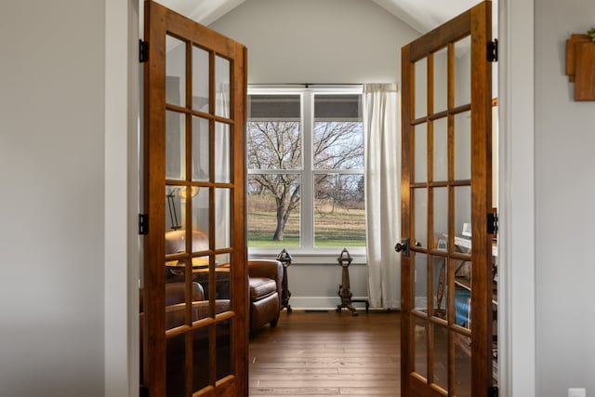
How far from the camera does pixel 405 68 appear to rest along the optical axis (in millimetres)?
2434

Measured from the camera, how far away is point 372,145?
4969mm

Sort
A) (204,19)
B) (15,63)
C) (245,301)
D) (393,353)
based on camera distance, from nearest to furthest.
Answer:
(15,63), (245,301), (393,353), (204,19)

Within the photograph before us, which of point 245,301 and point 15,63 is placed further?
point 245,301

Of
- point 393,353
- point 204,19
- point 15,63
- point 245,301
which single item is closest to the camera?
point 15,63

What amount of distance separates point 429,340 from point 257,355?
1.66 metres

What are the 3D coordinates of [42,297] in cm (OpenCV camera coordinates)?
(-104, 40, 178)

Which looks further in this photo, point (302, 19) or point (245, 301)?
point (302, 19)

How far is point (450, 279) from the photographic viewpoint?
2.12 metres

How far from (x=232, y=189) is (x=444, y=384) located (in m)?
1.45

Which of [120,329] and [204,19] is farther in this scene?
[204,19]

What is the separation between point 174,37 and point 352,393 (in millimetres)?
2273

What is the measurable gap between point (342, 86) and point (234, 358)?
365 cm

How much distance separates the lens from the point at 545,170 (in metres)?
1.79

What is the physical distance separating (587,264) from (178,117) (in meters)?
1.89

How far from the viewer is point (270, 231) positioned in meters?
5.32

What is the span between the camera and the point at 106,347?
177cm

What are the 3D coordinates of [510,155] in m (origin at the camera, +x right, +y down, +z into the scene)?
(0.87, -0.18, 1.78)

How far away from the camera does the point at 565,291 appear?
1.80 meters

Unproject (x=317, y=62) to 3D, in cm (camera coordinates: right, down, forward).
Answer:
(23, -159, 509)

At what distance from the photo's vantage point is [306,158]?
5.23m

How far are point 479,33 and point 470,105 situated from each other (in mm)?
316

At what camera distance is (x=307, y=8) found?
509 centimetres
